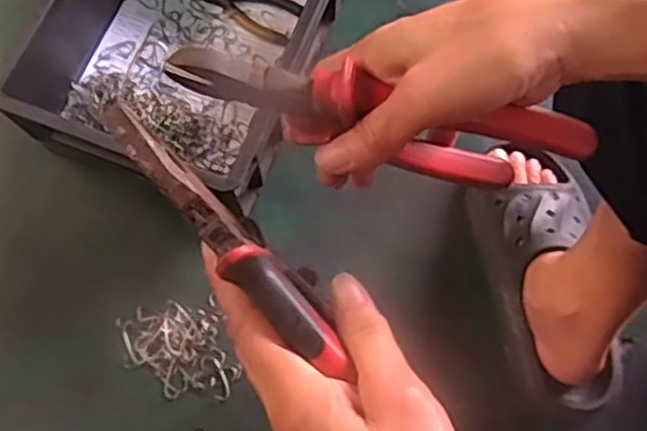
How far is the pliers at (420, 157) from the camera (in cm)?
31.7
